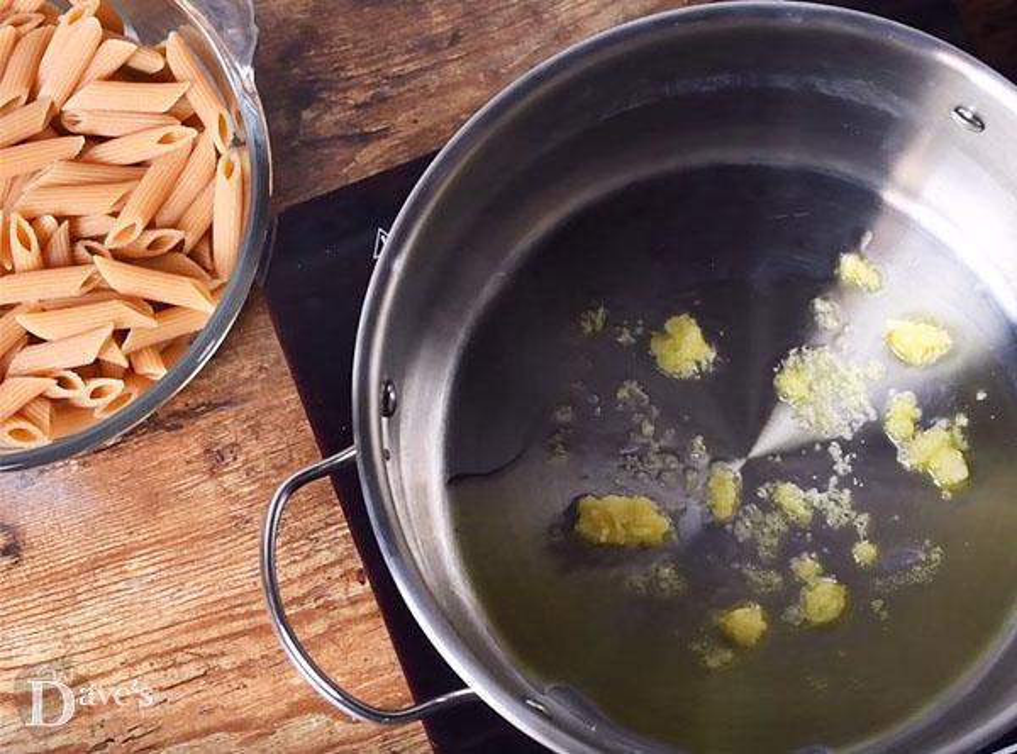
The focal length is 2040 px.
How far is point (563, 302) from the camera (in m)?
0.76
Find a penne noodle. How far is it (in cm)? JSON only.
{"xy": [83, 319], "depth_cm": 71.7}
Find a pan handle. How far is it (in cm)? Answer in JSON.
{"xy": [288, 631], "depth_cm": 66.9}
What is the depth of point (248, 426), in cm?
72.9
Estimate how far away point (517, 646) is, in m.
0.72
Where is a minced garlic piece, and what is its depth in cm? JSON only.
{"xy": [621, 521], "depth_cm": 72.4}
